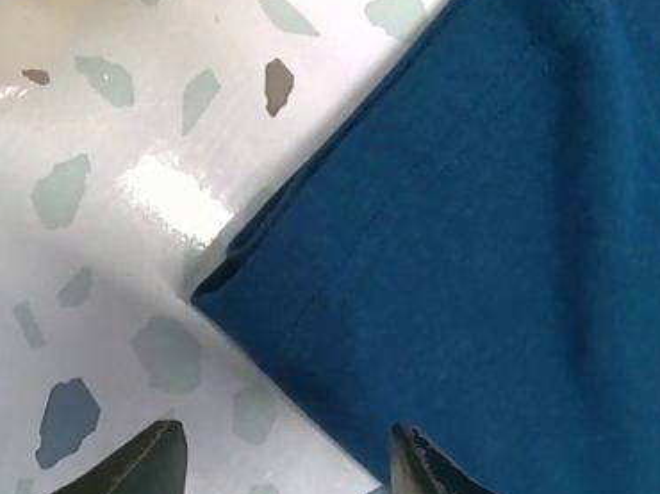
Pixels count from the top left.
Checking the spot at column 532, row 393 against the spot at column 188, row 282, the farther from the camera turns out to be the spot at column 532, row 393.
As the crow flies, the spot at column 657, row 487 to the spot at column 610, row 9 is 15.2 cm.
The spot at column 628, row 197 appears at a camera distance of 21.0 cm.
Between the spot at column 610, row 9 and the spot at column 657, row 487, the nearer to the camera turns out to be the spot at column 610, row 9.
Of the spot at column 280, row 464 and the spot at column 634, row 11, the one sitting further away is the spot at column 634, row 11.
